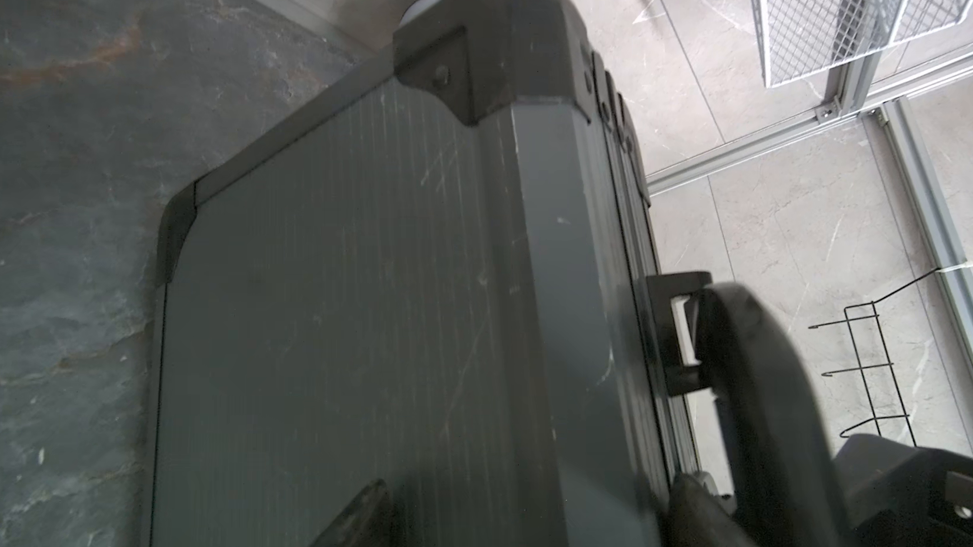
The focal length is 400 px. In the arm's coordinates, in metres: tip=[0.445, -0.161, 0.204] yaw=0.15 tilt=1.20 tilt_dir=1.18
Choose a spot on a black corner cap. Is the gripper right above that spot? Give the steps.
Black corner cap: pixel (496, 48)
Going straight down, the gripper lands at: (222, 499)
Offset right in the picture ~ -0.042 m (measured in the arm's xy plane; from this camera angle, the point appears right of the landing spot)
Offset up in the picture ~ 0.092 m
Picture right, in the arm's axes = (cos(yaw), sin(yaw)) = (cos(0.15), sin(0.15)) = (0.989, 0.149)
Picture up, in the arm's axes = (-sin(yaw), cos(yaw)) = (-0.149, 0.989)
Move = offset right * picture right + offset up * picture up = -0.042 * (0.989, 0.149) + 0.092 * (-0.149, 0.989) = (-0.055, 0.085) m
New position = tip + move = (0.445, -0.161) + (-0.055, 0.085) = (0.390, -0.076) m
Length of the move = sqrt((-0.055)**2 + 0.085**2) = 0.101 m
Lined up (within 0.02 m)? 0.101 >= 0.02, so no
